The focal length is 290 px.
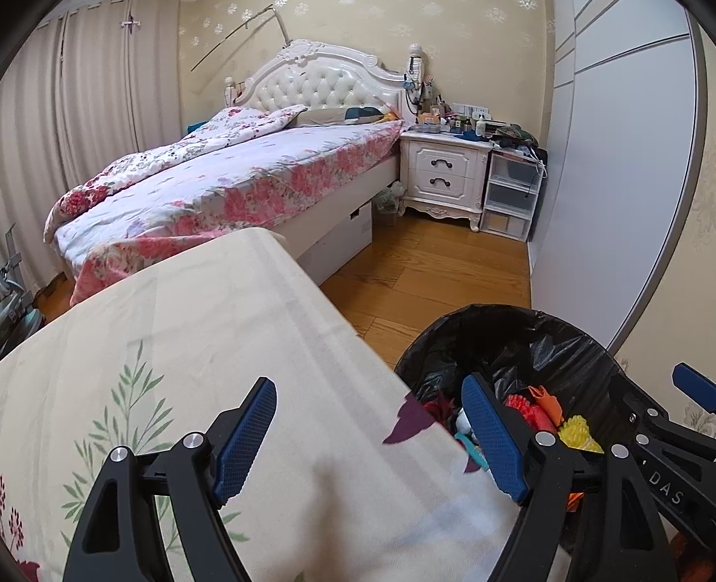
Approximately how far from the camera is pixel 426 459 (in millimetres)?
127

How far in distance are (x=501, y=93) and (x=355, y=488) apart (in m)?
2.163

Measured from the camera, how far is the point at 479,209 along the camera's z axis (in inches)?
63.04

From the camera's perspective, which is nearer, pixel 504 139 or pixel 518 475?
pixel 518 475

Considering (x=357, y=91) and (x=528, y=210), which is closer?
(x=528, y=210)

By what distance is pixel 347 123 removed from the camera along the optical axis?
1.557m

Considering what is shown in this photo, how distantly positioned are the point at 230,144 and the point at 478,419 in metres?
1.708

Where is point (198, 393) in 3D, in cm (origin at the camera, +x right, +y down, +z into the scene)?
(-10.7, 6.7, 16.3)

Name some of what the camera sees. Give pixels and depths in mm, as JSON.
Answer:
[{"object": "cloth-covered table", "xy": [185, 347], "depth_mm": 196}]

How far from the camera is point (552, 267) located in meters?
0.931

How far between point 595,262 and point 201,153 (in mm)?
1675

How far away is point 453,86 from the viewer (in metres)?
1.546

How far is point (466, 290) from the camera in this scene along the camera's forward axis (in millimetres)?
1249

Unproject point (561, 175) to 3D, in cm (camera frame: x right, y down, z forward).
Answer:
(87.4, -51.8, 95.7)

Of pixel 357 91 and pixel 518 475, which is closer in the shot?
pixel 518 475

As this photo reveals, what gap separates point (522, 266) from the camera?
4.576 ft

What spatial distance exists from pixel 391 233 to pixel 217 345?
154.6 cm

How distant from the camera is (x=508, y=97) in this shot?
1421 mm
